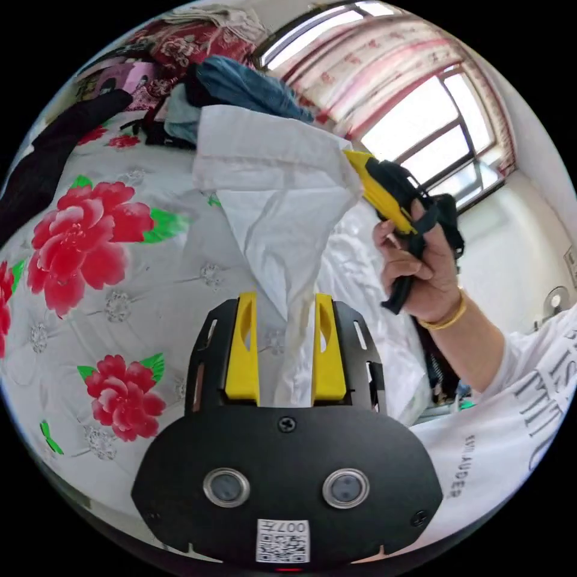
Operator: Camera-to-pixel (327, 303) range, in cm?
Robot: 10.9
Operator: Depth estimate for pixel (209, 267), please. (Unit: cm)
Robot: 18.4
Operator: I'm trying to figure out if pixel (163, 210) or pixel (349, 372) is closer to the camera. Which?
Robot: pixel (349, 372)
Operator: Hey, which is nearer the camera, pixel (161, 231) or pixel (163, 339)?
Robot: pixel (163, 339)
